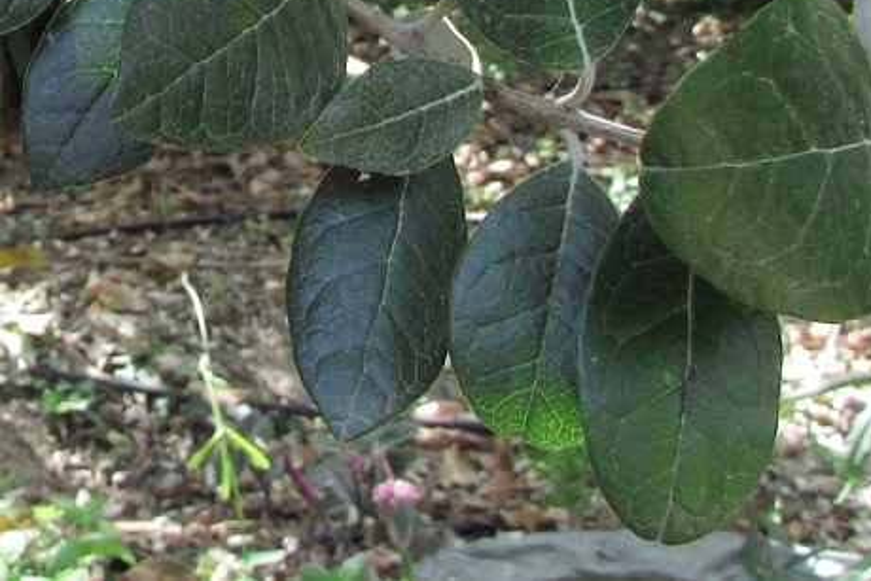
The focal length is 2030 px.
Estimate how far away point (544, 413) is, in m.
0.352
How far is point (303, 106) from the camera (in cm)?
33.9
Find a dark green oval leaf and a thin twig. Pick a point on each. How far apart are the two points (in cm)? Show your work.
Dark green oval leaf: pixel (675, 388), depth: about 34.0 cm
Thin twig: pixel (491, 86), depth: about 37.4 cm
Difference in the image plane: about 6.1 cm
Depth difference = 37.4 - 34.0 = 3.4 cm
Straight-line distance = sqrt(difference in the image plane^2 + depth difference^2) = sqrt(6.1^2 + 3.4^2) = 7.0 cm
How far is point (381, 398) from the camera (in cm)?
35.3
